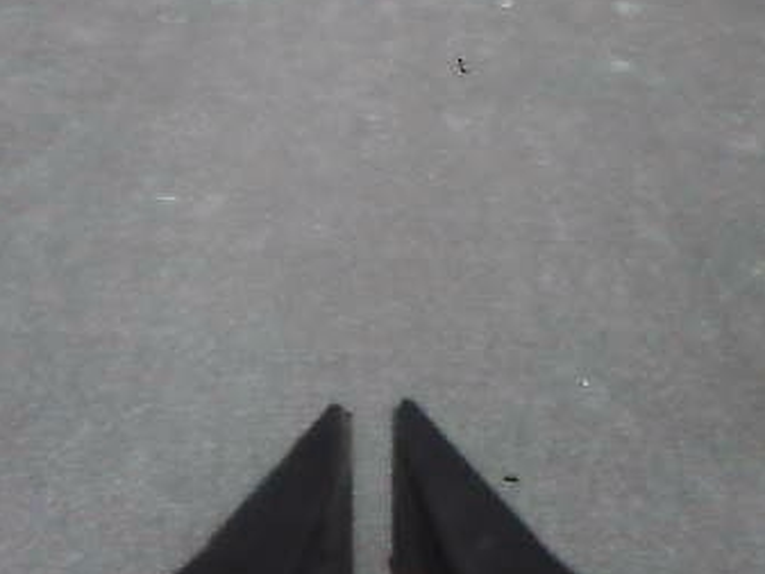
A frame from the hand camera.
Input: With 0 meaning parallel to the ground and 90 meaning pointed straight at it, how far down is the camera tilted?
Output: 38°
